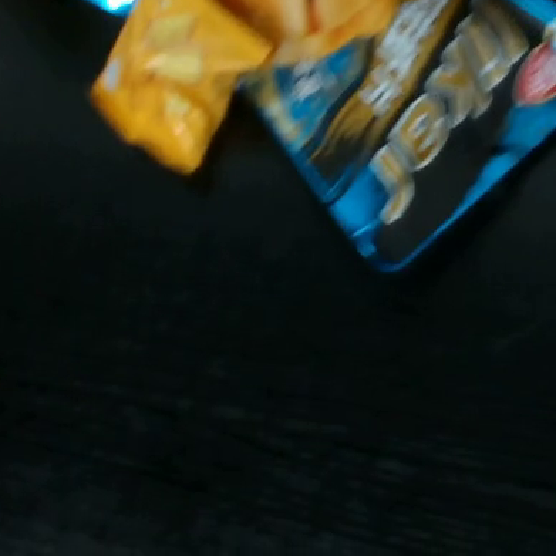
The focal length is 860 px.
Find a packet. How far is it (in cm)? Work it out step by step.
Location: (179, 57)
Opposite edges: (120, 34), (228, 102)
Apparent size = √((228 − 120)² + (102 − 34)²) = 128 px
True size ≈ 5.8 cm
Depth = focal length × true size ÷ apparent size = 860 × 5.8 ÷ 128 = 39.0 cm
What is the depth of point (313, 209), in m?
0.403
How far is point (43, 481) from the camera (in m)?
0.378
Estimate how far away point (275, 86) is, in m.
0.396
